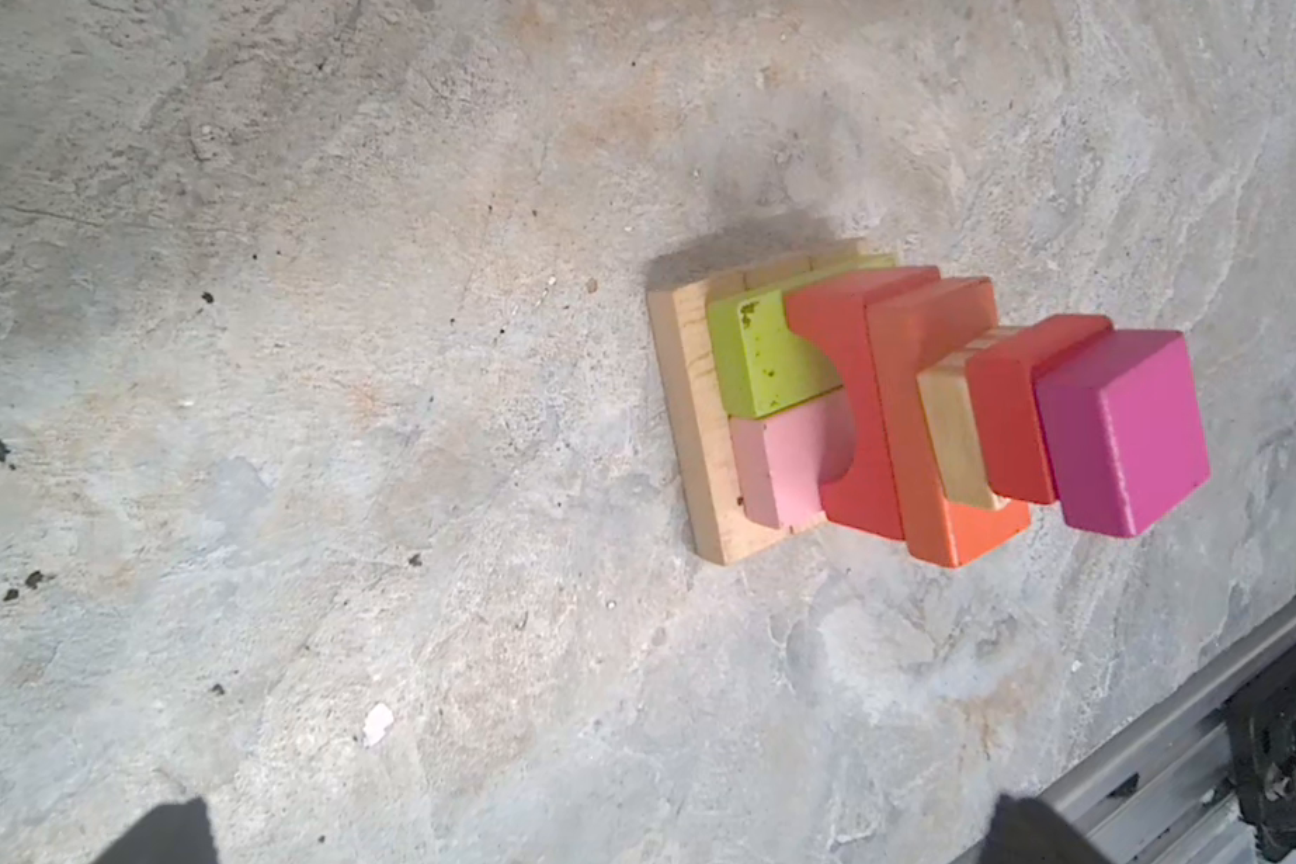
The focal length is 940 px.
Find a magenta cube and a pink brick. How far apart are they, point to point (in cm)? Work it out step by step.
Magenta cube: at (1118, 398), depth ≈ 18.0 cm
Pink brick: at (791, 450), depth ≈ 25.5 cm
Difference across the image ≈ 5.1 cm
Depth difference = 25.5 - 18.0 = 7.5 cm
Straight-line distance = √(difference across the image² + depth difference²) = √(5.1² + 7.5²) = 9.1 cm
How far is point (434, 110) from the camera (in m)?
0.239
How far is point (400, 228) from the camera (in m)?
0.234
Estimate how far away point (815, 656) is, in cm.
29.9
